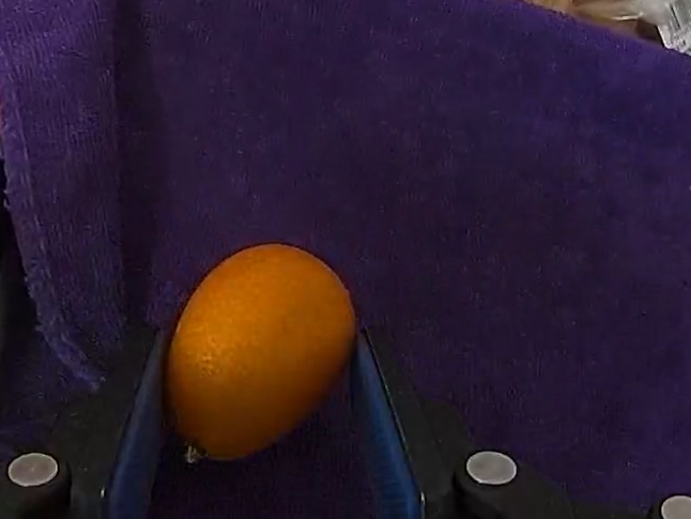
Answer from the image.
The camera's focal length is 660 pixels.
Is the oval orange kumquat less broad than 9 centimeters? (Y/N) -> Y
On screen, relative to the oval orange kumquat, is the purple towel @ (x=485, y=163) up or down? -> up
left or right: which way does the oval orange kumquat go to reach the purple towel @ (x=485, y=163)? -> right
